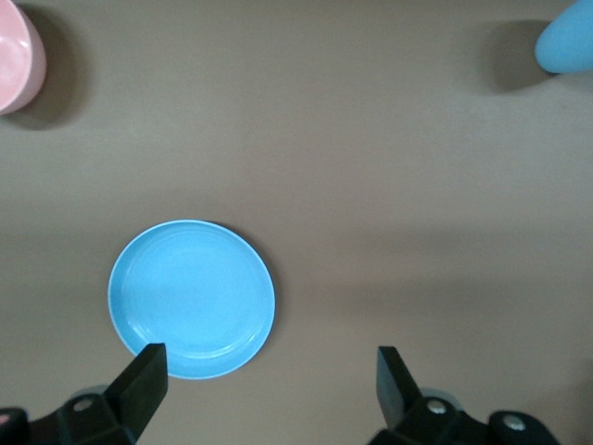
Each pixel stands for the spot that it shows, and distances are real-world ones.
Judging from the image, how far is point (536, 373) from point (369, 391)?
Answer:
0.220 meters
Point (131, 21) — depth?
Answer:
0.397 meters
How far back from the lens is point (536, 373)?
Answer:
0.465 meters
How far away from the viewer does point (369, 391) sit?
Answer:
0.469 meters
What is the direct line distance between point (266, 253) and point (131, 21)?
Answer:
0.304 meters
How far is point (302, 33) from me, looking through this camera?
Answer:
0.399 meters
Depth of point (266, 253) from the viewer?
Answer:
0.439 meters
Estimate how far from the lens point (334, 73) is.
Answer:
0.406 meters
